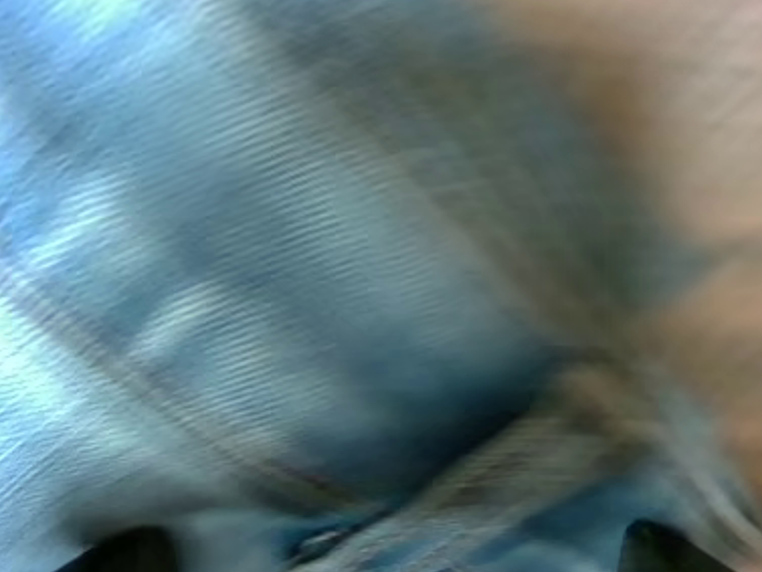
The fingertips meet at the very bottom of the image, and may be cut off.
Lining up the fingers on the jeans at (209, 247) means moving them 2.8 cm left and 4.0 cm up.
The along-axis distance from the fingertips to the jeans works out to 2.3 cm.
